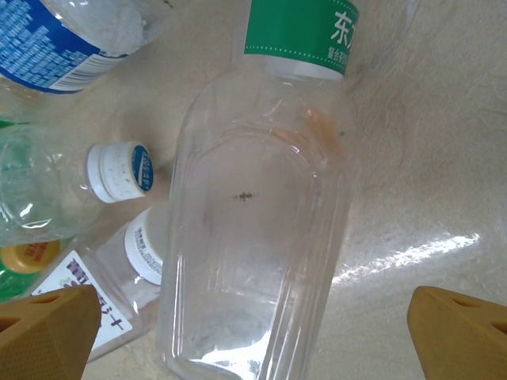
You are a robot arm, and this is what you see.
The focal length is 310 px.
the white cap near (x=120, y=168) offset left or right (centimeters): 6 to the left
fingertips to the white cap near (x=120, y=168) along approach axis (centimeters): 7
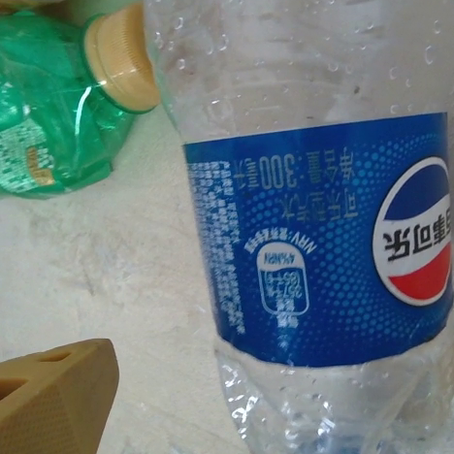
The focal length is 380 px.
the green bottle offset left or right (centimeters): 8 to the left
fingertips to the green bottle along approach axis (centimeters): 7
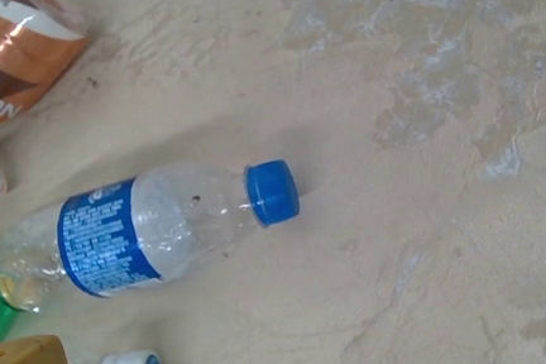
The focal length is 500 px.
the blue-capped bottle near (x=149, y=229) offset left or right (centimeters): 8 to the left
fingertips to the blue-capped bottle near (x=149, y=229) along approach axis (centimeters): 13
